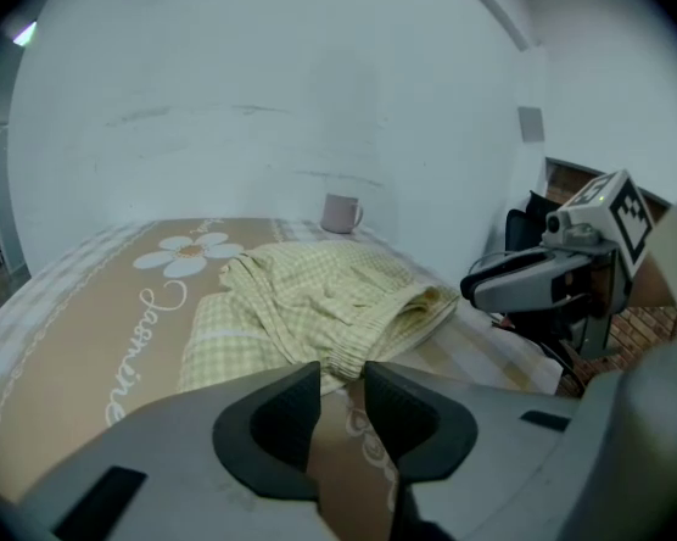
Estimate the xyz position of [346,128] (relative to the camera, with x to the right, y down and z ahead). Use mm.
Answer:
(22, -404, 450)

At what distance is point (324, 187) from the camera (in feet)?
1.671

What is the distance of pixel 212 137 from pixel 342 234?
0.415 meters

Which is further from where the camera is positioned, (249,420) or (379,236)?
(379,236)

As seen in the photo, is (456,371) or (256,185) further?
(256,185)

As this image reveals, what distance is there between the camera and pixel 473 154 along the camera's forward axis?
64.0 centimetres

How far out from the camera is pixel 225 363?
82mm

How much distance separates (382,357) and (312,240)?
28.6 centimetres

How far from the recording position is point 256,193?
0.449 meters

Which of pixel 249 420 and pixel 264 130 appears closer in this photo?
pixel 249 420

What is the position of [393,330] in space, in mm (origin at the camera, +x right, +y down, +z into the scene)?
(47, 51, 146)

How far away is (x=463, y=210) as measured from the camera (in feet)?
2.512

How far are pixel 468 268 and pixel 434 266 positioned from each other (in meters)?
0.364

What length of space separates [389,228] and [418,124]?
385 mm

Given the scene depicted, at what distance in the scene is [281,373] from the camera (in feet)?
0.260

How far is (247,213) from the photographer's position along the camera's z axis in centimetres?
46.4

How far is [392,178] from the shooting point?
1.874 ft
